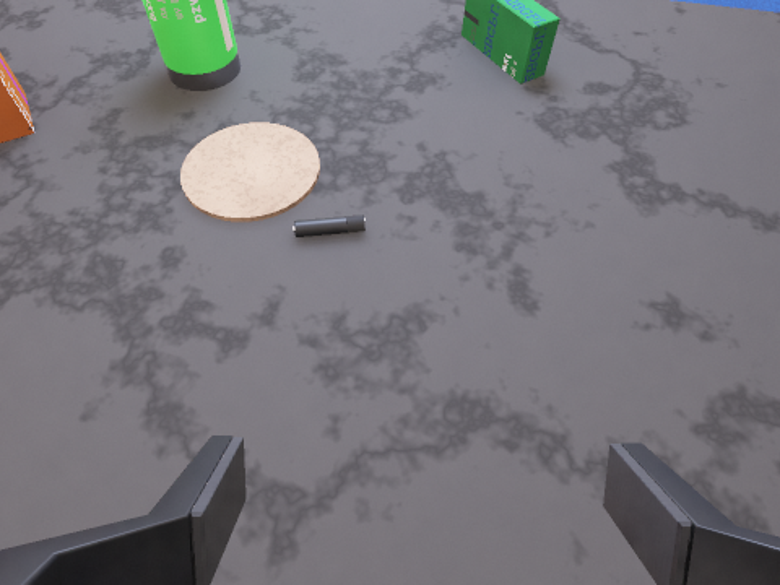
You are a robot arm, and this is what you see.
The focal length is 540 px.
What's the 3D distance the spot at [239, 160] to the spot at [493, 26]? 23 cm
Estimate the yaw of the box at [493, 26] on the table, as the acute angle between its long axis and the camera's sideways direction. 60 deg
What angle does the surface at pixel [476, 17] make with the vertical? 0 deg
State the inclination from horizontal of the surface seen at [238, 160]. 0 deg
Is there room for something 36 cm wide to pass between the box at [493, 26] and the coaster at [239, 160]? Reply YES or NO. NO
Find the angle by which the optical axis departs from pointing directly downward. 35 deg
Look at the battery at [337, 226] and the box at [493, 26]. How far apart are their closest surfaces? 19 cm
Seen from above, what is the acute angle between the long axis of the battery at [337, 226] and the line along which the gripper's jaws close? 7 deg
